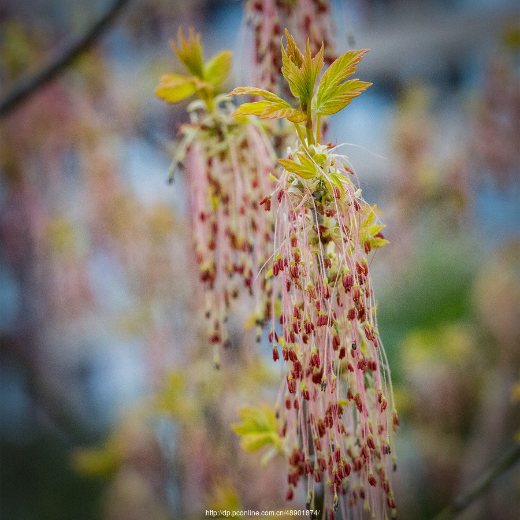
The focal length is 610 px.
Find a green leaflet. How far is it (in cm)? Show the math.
Position in the image: (337, 89)
Opposite edges: (322, 115), (361, 49)
Size in pixels = √((361 − 322)² + (115 − 49)²) = 77 px
Actual size ≈ 1.7 cm
Distance from the camera = focal length × actual size ÷ size in pixels = 610 × 1.7 ÷ 77 = 13.5 cm
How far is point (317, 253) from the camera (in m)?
0.14
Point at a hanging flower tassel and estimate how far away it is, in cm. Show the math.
Position in the image: (223, 186)
Opposite edges: (190, 29), (218, 362)
Size in pixels = √((218 − 190)² + (362 − 29)²) = 334 px
Actual size ≈ 9.4 cm
Distance from the camera = focal length × actual size ÷ size in pixels = 610 × 9.4 ÷ 334 = 17.2 cm
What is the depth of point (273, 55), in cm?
18.1
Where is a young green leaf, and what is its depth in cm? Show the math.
Position in the image: (301, 70)
Opposite edges: (286, 29), (305, 108)
Size in pixels = √((305 − 286)² + (108 − 29)²) = 81 px
Actual size ≈ 1.8 cm
Distance from the camera = focal length × actual size ÷ size in pixels = 610 × 1.8 ÷ 81 = 13.6 cm
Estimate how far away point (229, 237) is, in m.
0.17
